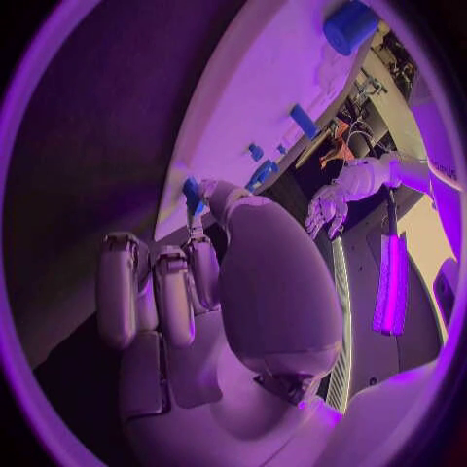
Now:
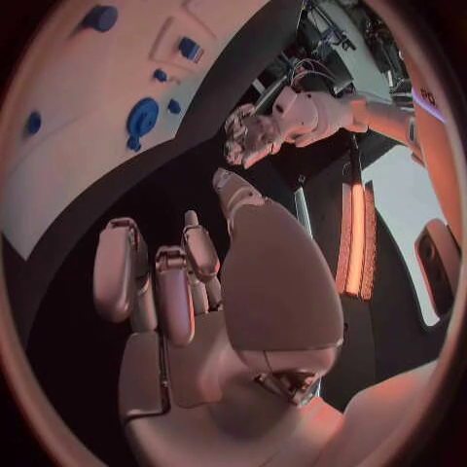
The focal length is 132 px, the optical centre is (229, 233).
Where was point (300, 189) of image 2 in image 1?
[338, 238]
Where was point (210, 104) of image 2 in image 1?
[284, 163]
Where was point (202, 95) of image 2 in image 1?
[285, 158]
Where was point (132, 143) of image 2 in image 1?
[250, 187]
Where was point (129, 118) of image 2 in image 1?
[258, 170]
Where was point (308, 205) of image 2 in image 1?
[346, 256]
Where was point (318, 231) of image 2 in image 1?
[355, 281]
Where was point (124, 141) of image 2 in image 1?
[245, 184]
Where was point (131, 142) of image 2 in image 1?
[250, 186]
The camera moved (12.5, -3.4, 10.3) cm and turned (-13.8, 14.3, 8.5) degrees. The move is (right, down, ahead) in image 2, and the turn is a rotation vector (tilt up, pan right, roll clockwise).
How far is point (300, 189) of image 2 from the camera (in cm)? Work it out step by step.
In image 1: (338, 238)
Lens distortion: too large to triangulate
Estimated depth ~ 261.5 cm
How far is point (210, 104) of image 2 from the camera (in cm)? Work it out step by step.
In image 1: (284, 163)
Lens distortion: too large to triangulate
Estimated depth ~ 35.0 cm
